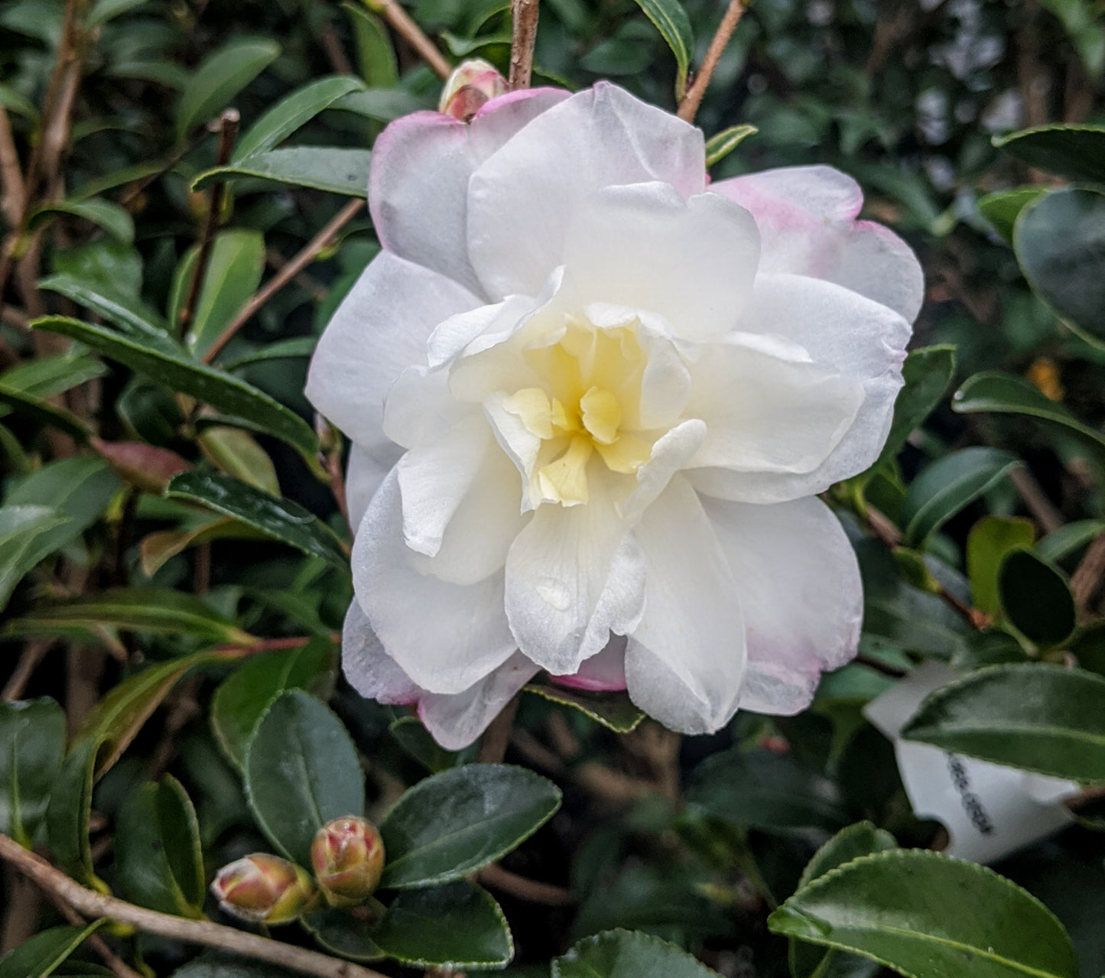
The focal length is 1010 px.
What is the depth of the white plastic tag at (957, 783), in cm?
19.2
